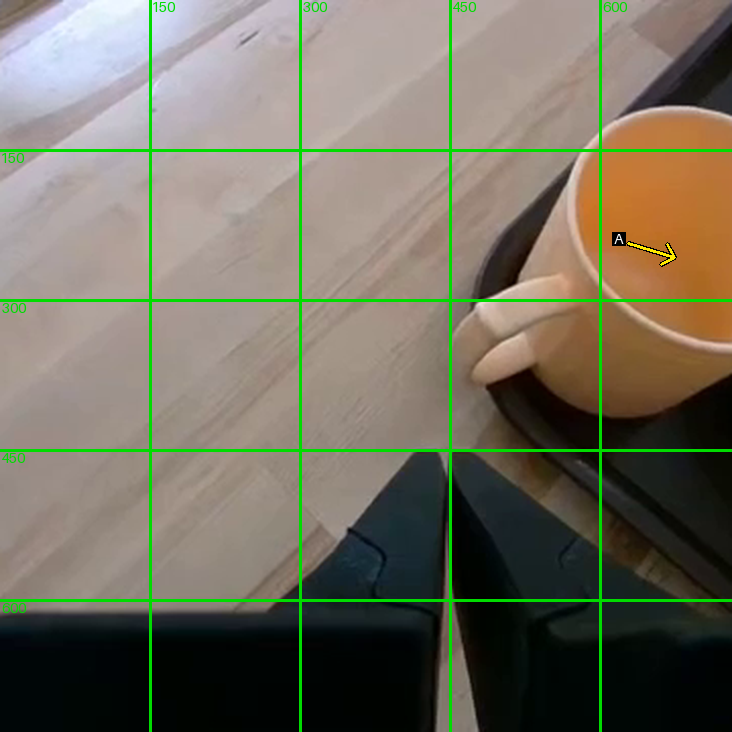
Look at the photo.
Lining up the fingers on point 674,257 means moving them 0.104 meters to the right and 0.008 meters up.
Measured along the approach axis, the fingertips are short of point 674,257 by 0.171 meters.
